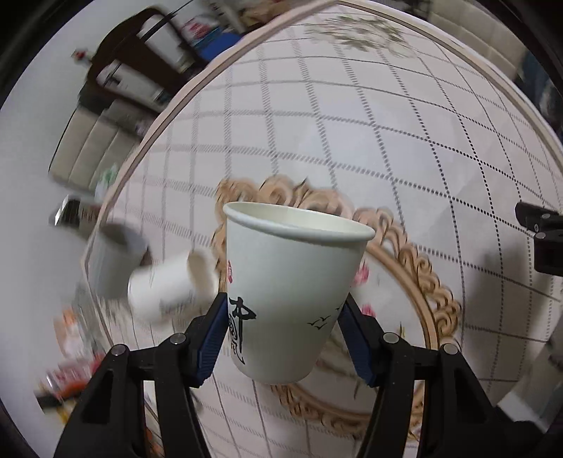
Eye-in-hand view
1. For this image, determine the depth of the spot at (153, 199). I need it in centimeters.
Its depth is about 29.1 centimeters.
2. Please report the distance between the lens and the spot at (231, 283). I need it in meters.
About 0.095 meters.
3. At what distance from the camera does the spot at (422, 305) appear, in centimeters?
Its depth is about 16.9 centimeters.
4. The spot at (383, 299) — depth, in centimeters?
I'd say 18.3 centimeters.
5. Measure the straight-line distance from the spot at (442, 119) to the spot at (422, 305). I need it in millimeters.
roughly 210 millimeters
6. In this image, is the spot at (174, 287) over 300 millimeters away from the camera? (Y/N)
N
